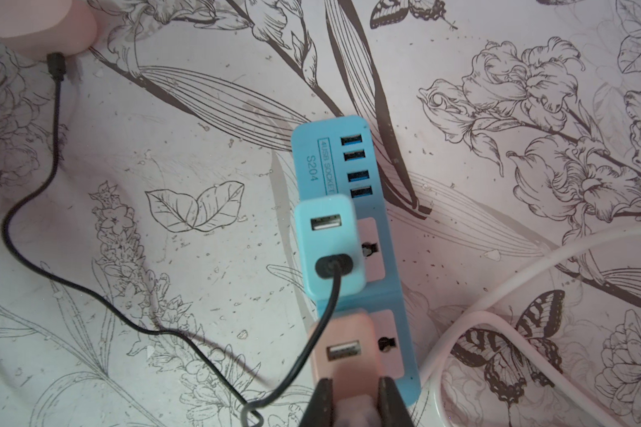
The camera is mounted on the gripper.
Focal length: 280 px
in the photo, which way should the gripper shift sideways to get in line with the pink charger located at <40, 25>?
left
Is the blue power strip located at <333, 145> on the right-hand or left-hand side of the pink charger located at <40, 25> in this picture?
right
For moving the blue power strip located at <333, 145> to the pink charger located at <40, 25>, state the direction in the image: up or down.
up
